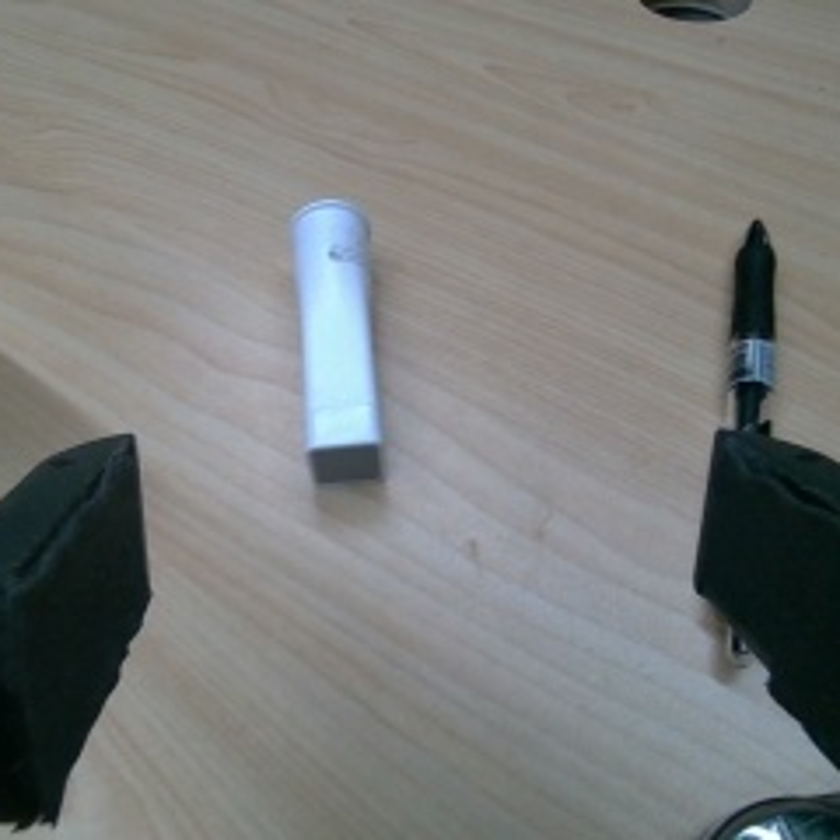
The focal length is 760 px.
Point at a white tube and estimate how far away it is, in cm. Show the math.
Location: (341, 344)
Edges: (302, 343), (372, 338)
Span in pixels = sqrt((372 - 302)**2 + (343 - 338)**2) = 70 px
True span ~ 1.9 cm
Depth = focal length * true span / span in pixels = 760 * 1.9 / 70 = 20.6 cm
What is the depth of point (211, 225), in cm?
26.7
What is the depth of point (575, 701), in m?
0.166
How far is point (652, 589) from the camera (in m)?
0.179
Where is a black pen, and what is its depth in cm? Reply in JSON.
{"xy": [750, 323], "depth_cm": 21.5}
